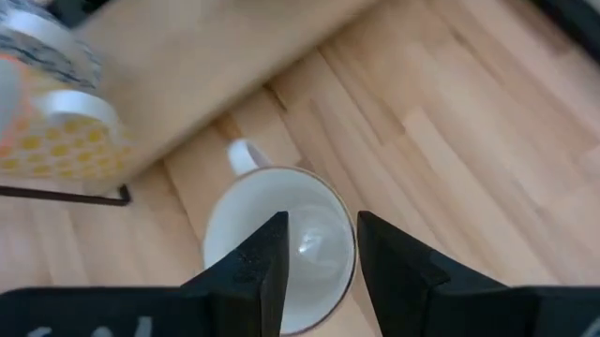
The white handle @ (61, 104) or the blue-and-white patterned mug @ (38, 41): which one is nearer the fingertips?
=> Pretty sure it's the white handle.
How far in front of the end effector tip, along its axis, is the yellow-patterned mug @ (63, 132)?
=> Something like 12 cm.
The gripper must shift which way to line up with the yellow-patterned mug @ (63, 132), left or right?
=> My answer: left.
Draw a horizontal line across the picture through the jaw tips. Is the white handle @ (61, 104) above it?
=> Yes.
